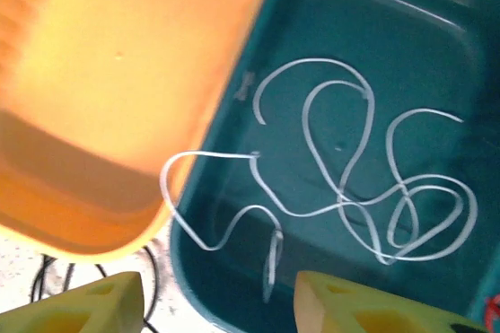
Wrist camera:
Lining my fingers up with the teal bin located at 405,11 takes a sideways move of 128 millimetres to the right.
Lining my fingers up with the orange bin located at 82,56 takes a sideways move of 96 millimetres to the left.
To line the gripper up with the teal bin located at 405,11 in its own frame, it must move 58 millimetres up.
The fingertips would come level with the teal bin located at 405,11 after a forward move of 191 millimetres.
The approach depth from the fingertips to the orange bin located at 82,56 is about 187 millimetres.
